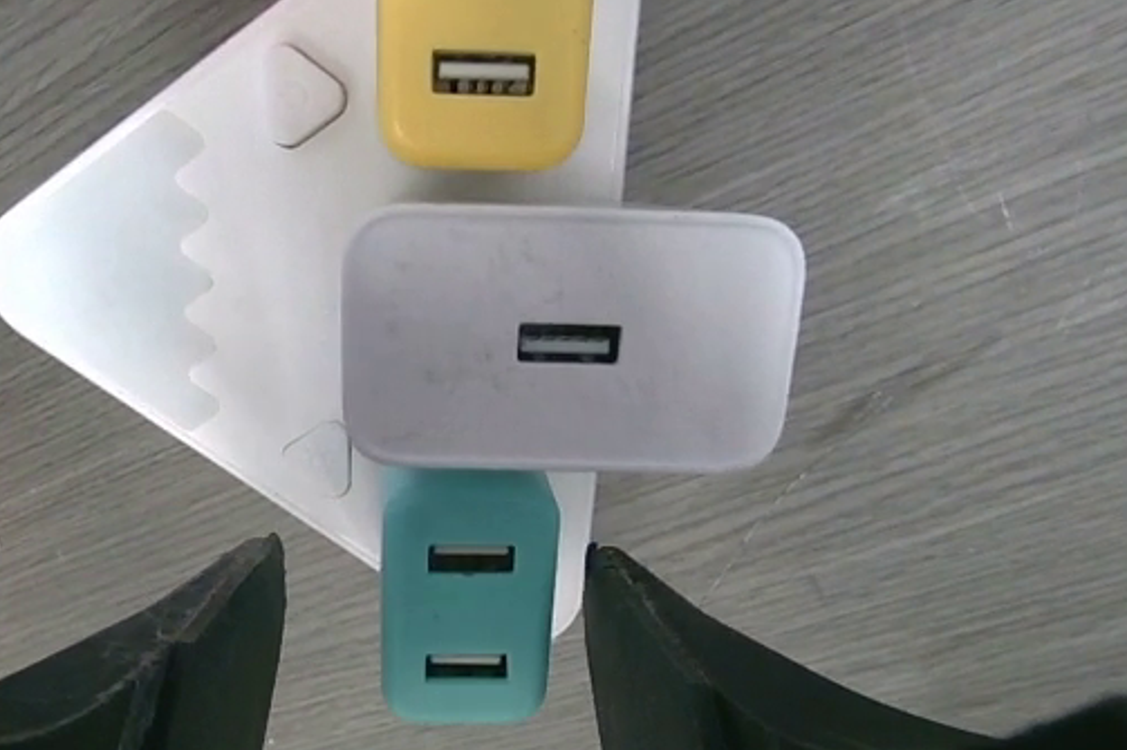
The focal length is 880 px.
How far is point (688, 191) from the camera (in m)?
0.176
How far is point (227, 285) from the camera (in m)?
0.158
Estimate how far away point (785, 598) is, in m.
0.202
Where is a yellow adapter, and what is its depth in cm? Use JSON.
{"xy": [482, 7], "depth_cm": 10.1}
